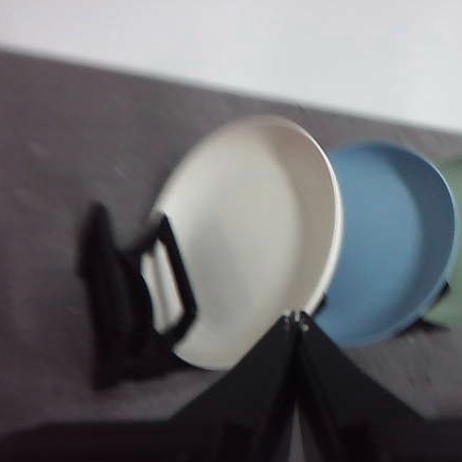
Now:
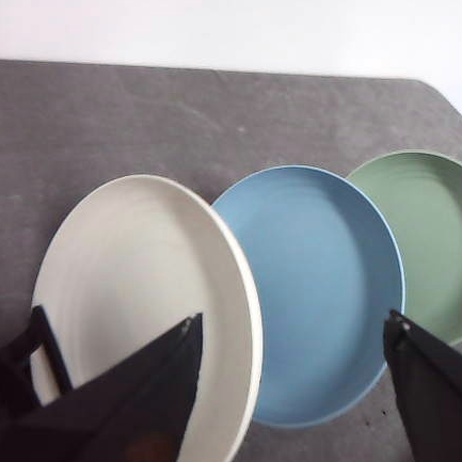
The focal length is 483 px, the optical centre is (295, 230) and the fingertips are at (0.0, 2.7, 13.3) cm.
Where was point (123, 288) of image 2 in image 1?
[228, 212]
